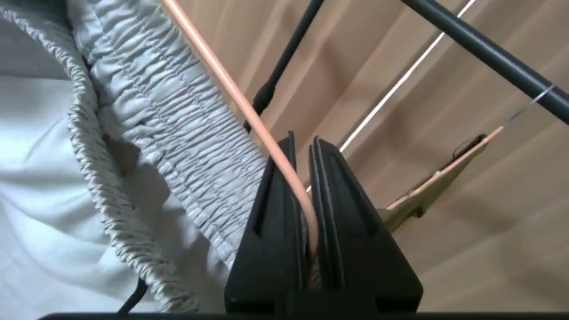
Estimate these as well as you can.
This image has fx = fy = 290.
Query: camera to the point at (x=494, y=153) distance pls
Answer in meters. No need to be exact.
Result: That's 0.52 meters.
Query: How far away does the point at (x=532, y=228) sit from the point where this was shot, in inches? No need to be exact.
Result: It's about 21 inches away.
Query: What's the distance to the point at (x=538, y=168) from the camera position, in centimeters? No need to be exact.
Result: About 49 centimeters.
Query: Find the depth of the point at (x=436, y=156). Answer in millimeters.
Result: It's 580 millimeters away.
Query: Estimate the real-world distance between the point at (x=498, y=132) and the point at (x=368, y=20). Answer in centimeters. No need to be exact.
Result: Best guess: 31 centimeters.
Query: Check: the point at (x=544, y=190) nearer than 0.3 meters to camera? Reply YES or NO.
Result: NO.
